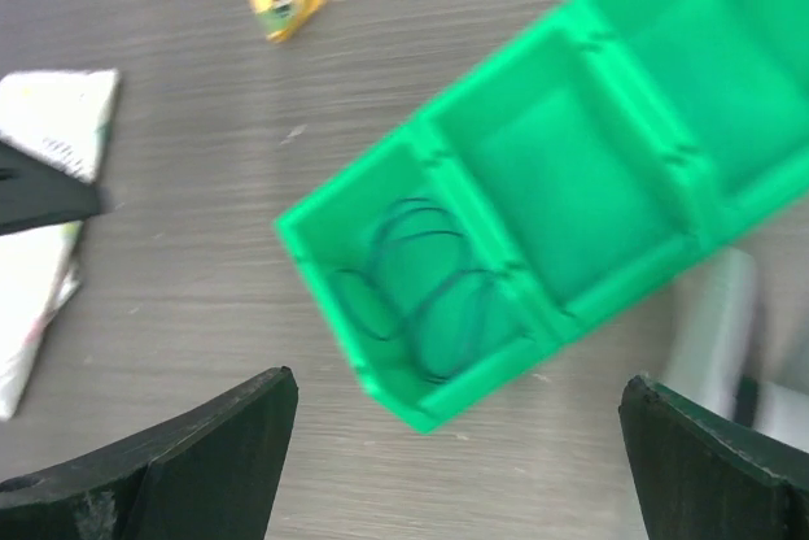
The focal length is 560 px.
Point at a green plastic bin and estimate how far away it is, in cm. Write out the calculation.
Pixel: (657, 117)
Endpoints: (516, 38), (669, 279)
Size in pixels = √((669 - 516)² + (279 - 38)²) = 285 px
Actual size ≈ 18.2 cm
Distance from the camera = focal length × actual size / size in pixels = 560 × 18.2 / 285 = 35.8 cm
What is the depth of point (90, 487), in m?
0.073
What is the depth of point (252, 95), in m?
0.489
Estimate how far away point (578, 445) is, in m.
0.410
